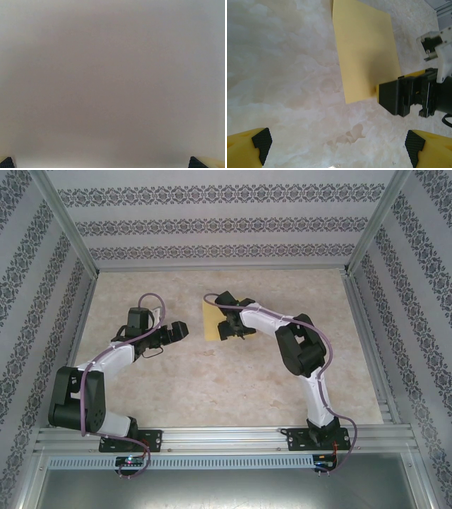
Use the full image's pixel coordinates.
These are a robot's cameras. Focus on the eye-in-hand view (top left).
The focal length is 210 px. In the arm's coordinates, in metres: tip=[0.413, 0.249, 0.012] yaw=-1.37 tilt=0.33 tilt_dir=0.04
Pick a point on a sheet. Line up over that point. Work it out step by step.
Sheet: at (100, 66)
Going straight down, the gripper lands at: (101, 163)
Gap right in the image ≈ -0.001 m
Gap up in the image ≈ 0.045 m
Image right, in the arm's axes = (cos(yaw), sin(yaw)) = (cos(-1.37), sin(-1.37)) = (0.199, -0.980)
Image up, in the arm's axes = (-sin(yaw), cos(yaw)) = (0.980, 0.199)
Move = gap right * image right + gap up * image up = -0.001 * (0.199, -0.980) + 0.045 * (0.980, 0.199) = (0.044, 0.010) m
Goal = tip + move = (0.413, 0.249) + (0.044, 0.010) = (0.457, 0.259) m
Length of the move = sqrt(0.044^2 + 0.010^2) = 0.045 m
Already lined up (within 0.02 m)? 0.045 >= 0.02, so no
